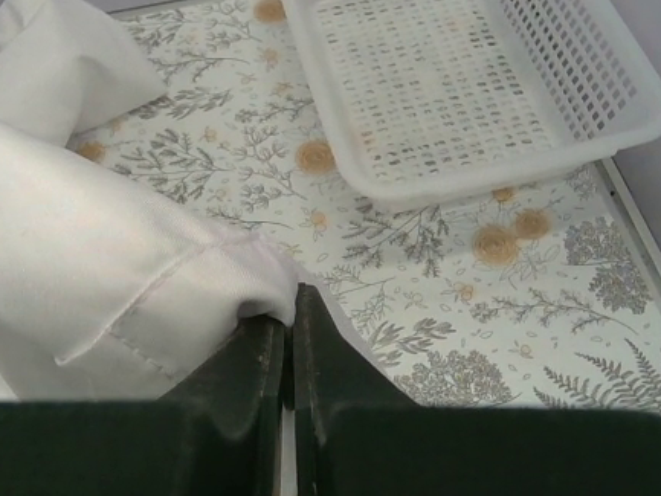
Estimate the true distance between the surface at (637, 380) and the surface at (344, 60). -> 39.8 cm
Checking: how far is the surface at (637, 380) from my camera right now? -> 48.3 cm
which of the surface at (438, 52) and the surface at (255, 280) does the camera see from farther away -> The surface at (438, 52)
How far does the camera sit from the surface at (637, 342)? -> 49.6 cm
distance from camera to the surface at (101, 299)? -> 10.7 cm
how far away is the surface at (570, 328) from the camera in this shot -> 50.1 cm
